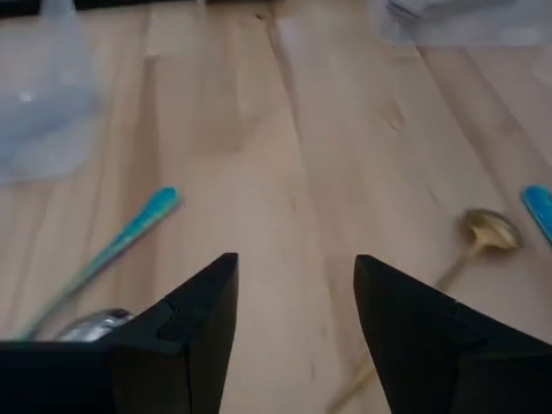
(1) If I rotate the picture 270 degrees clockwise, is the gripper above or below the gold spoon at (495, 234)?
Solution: below
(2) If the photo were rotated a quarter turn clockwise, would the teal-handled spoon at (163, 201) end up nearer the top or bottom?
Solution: top
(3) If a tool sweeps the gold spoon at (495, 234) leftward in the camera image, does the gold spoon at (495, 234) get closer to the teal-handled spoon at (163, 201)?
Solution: yes
